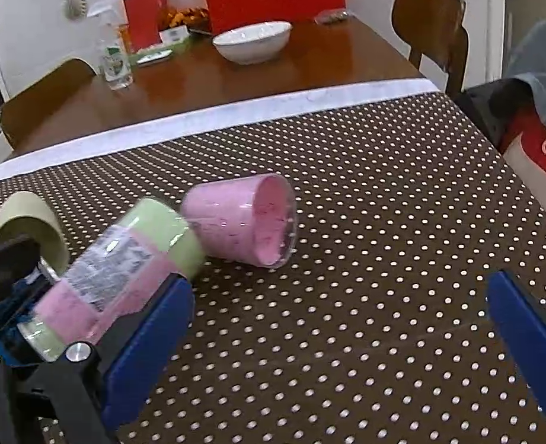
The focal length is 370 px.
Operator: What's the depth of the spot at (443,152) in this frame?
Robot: 35.1cm
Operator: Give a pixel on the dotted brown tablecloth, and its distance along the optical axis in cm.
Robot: (369,338), 22.3cm
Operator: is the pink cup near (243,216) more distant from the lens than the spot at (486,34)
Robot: no
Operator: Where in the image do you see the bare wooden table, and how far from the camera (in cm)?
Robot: (278,72), 64.2cm
